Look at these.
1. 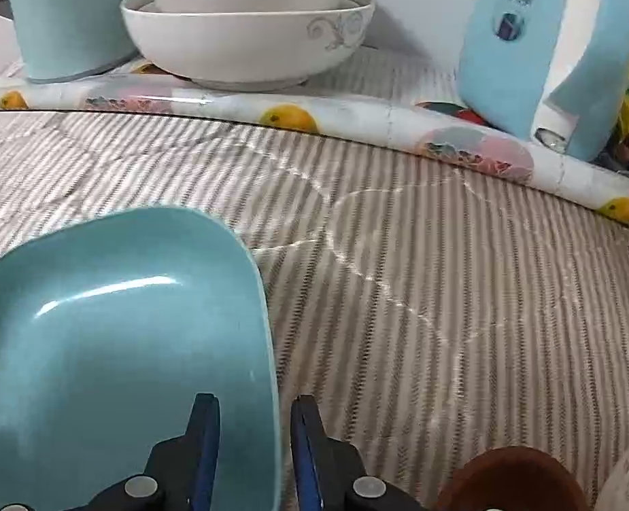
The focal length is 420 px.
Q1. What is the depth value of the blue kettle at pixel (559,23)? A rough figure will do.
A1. 214 millimetres

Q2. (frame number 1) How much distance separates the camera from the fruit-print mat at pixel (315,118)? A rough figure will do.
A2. 260 millimetres

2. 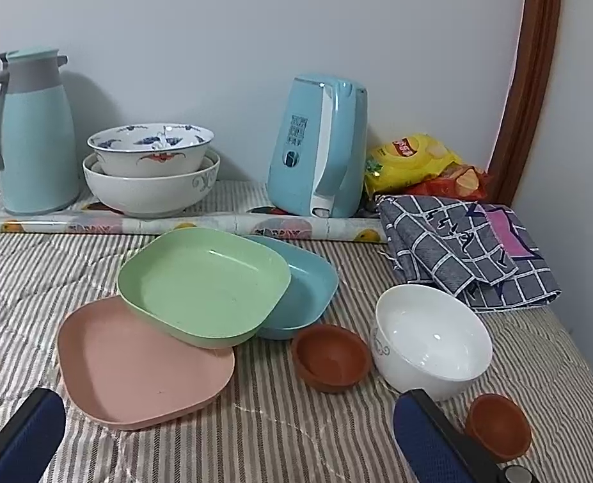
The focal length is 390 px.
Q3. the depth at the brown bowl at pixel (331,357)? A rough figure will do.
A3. 354 millimetres

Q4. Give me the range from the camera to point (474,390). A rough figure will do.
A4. 357 millimetres

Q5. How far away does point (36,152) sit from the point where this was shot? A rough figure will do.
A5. 445 millimetres

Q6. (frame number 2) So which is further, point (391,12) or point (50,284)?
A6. Point (391,12)

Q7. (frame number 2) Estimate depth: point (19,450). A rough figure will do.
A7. 65 millimetres

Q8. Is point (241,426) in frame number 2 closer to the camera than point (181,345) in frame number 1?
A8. Nope

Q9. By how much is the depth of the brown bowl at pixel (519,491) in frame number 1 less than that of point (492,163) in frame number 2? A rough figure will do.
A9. 641 millimetres

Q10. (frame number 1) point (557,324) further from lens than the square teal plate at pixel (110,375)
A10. Yep

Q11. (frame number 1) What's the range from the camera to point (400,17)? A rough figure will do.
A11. 373 millimetres

